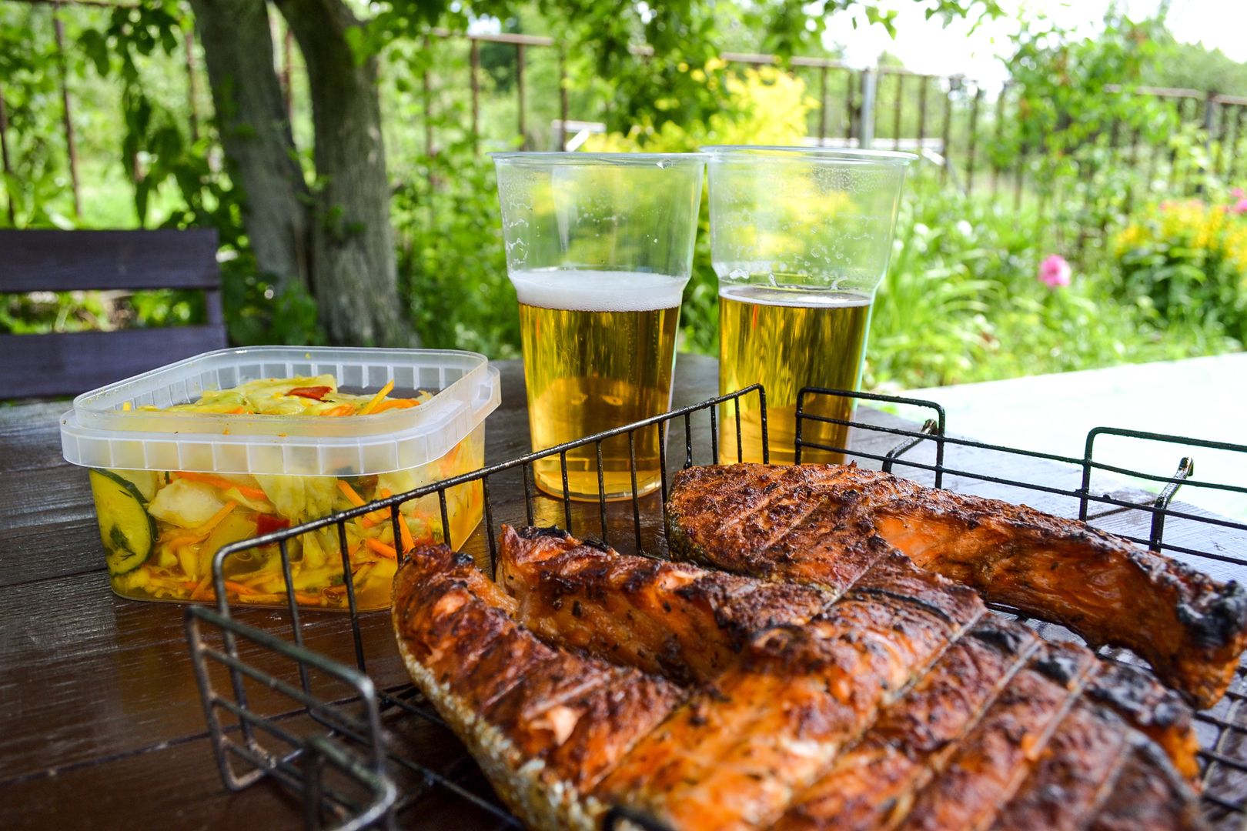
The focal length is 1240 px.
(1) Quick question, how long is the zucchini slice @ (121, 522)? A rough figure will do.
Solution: Roughly 4 cm.
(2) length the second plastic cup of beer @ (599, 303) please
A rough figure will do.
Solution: Roughly 16 cm.
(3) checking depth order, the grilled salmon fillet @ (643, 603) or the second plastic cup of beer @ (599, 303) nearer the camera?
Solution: The grilled salmon fillet.
